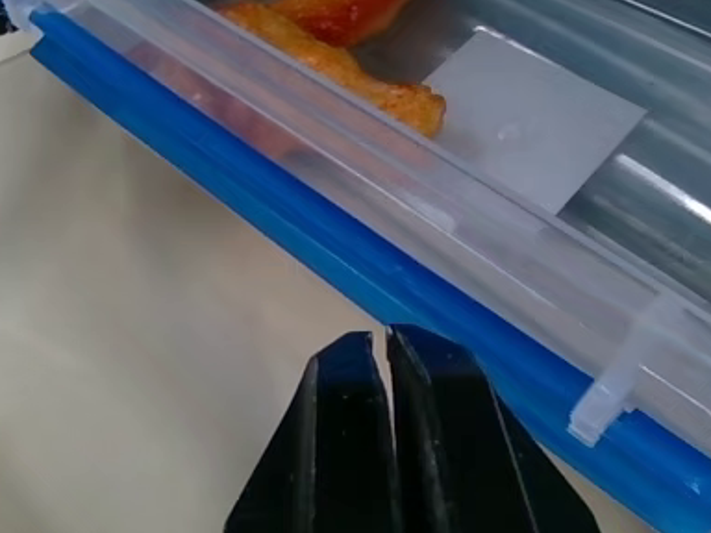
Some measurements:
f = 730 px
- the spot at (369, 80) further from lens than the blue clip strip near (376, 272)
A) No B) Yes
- B
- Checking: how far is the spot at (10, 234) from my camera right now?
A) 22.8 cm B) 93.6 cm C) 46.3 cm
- A
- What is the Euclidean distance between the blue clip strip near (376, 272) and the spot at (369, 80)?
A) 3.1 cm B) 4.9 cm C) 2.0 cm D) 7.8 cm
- D
